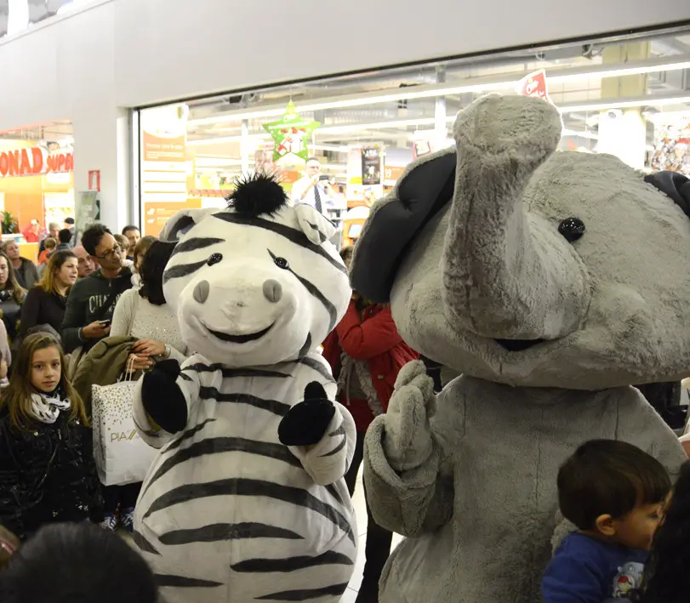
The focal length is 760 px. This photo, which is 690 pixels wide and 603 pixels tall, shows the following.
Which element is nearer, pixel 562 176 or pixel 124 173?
pixel 562 176

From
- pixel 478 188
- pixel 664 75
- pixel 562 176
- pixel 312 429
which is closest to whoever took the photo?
pixel 478 188

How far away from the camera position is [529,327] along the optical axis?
1.15 metres

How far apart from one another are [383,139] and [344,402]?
350 inches

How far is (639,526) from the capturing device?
48.3 inches

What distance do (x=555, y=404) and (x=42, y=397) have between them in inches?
86.3

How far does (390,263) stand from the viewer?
57.6 inches

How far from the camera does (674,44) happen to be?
4.09 meters

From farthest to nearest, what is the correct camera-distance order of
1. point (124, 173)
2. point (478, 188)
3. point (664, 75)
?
point (124, 173)
point (664, 75)
point (478, 188)

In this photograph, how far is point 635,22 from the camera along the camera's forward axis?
377 cm

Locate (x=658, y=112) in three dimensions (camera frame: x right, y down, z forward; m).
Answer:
(2.05, -1.23, 4.96)

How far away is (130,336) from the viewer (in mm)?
2965

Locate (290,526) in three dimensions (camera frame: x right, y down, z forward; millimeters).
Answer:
(-139, 575, 1945)

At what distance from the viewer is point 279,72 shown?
5.74 meters

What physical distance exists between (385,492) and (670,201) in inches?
29.5

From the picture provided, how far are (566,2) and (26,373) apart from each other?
10.5 ft

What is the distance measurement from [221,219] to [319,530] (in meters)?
0.89

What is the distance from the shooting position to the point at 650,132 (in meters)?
5.19

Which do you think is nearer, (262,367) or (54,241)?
(262,367)

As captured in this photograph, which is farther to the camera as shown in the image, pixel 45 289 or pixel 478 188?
pixel 45 289

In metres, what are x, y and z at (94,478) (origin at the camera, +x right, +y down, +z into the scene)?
(-1.02, 0.72, 3.11)

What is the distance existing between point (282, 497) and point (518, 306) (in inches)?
42.2

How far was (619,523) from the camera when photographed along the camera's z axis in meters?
1.23
